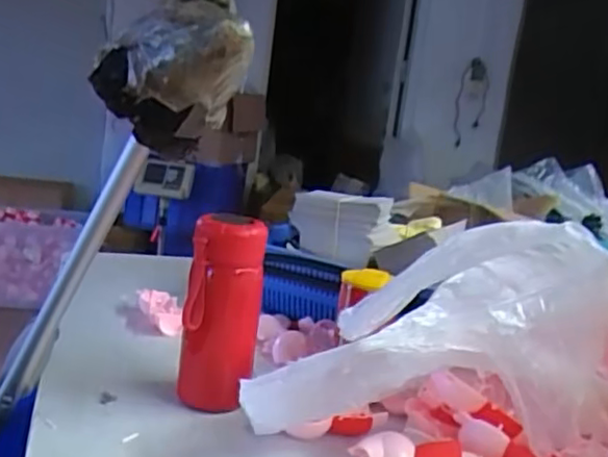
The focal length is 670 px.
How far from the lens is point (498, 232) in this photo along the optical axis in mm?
544

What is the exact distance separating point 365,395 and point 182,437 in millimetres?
193

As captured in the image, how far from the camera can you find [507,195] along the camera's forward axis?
1201 millimetres

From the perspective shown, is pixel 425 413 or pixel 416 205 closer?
pixel 425 413

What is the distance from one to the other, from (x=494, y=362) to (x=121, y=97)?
1.087 ft

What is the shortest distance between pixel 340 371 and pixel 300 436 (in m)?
0.143

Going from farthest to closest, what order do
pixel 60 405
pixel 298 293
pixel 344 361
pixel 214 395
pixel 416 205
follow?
pixel 416 205 > pixel 298 293 > pixel 214 395 > pixel 60 405 > pixel 344 361

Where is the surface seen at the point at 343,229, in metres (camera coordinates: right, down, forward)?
(0.052, 0.001, 0.885)

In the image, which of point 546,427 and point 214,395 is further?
point 214,395

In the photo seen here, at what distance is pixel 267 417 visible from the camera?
0.525 meters

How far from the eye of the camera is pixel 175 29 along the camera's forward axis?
45.4 centimetres

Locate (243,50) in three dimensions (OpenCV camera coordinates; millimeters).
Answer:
(-41, -120, 445)

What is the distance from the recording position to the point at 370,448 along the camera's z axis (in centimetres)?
53.2

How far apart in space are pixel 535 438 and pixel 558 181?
0.815 meters

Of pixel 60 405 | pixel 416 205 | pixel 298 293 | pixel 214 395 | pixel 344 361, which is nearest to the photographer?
pixel 344 361

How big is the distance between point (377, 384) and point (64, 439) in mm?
274

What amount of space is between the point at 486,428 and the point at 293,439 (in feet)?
0.550

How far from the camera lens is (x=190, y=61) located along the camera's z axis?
0.451 m

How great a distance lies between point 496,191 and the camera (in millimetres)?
1191

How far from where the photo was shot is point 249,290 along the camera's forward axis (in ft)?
2.113

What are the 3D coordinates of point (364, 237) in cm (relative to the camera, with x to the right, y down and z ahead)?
(8.0, 1.2, 87.1)

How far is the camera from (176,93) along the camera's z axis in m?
0.453

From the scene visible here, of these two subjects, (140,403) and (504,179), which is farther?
(504,179)
